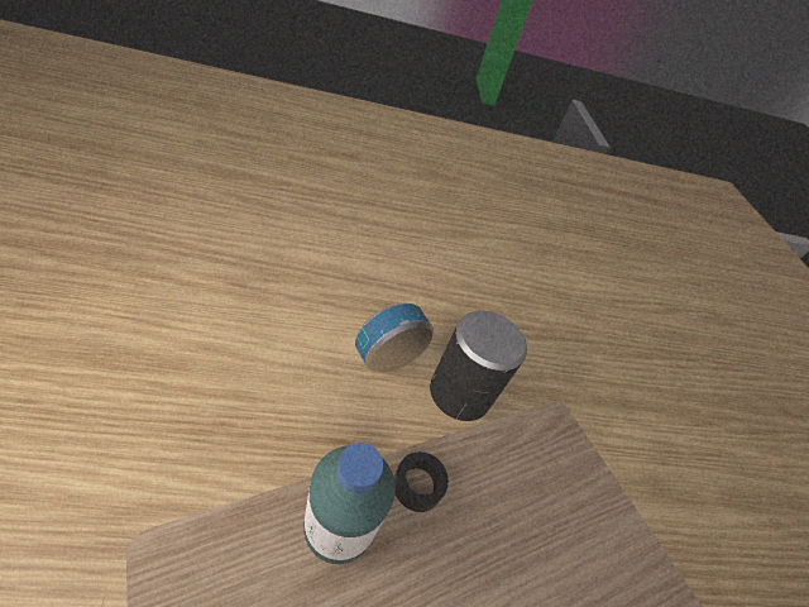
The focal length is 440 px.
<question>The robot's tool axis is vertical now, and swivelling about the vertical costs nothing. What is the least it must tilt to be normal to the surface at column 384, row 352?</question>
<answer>90°</answer>
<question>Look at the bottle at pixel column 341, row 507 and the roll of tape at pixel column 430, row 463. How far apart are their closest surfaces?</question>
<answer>26 mm</answer>
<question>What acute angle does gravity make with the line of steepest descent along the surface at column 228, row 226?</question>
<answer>90°</answer>
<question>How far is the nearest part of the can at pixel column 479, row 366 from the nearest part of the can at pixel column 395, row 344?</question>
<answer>21 mm</answer>
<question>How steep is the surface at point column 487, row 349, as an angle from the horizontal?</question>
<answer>0°</answer>
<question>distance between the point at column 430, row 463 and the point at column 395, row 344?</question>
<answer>123 mm</answer>
